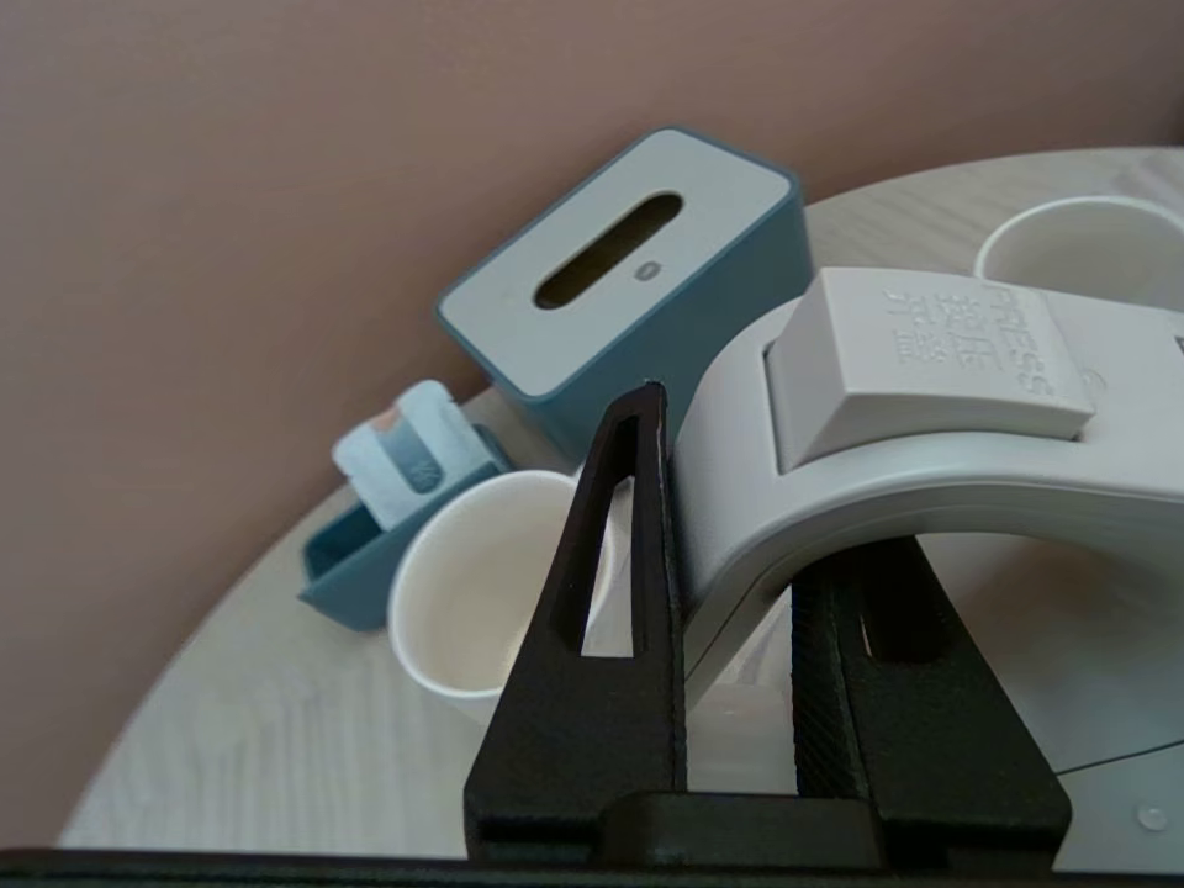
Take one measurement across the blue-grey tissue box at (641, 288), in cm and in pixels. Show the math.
Physical size: about 17.7 cm
Opposite edges: (515, 403), (776, 167)
Apparent size = sqrt((776 - 515)^2 + (403 - 167)^2) = 352 px
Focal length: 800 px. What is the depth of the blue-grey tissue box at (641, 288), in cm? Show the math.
Depth = focal length * physical size / apparent size = 800 * 17.7 / 352 = 40.2 cm
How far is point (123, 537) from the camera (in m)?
0.466
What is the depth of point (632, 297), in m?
0.383
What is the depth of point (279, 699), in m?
0.425
